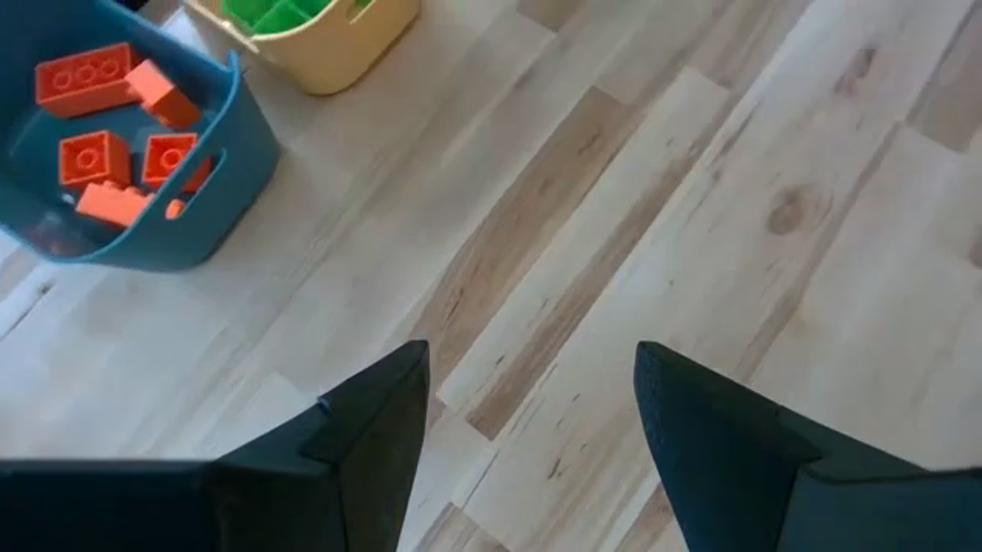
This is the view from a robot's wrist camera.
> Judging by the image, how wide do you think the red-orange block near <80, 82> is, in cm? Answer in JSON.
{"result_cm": 4.0}
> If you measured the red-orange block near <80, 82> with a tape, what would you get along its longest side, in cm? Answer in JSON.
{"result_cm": 6.2}
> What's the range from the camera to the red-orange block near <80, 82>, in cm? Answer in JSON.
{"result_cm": 33.9}
